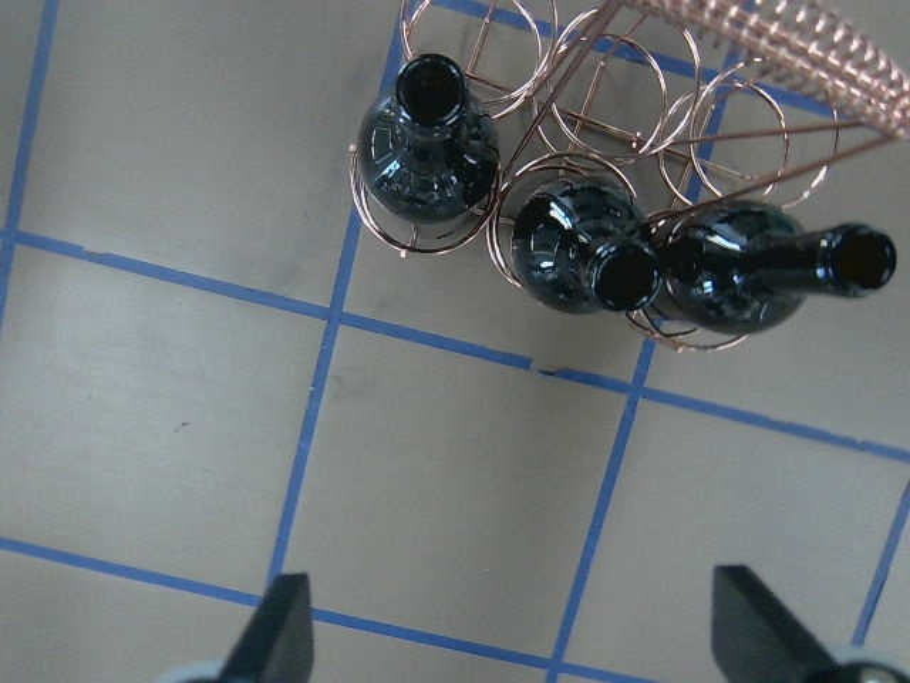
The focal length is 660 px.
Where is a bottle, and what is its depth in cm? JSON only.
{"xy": [741, 263], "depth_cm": 29.8}
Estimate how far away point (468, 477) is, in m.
0.52
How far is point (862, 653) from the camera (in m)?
0.55
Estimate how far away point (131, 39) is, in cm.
47.1
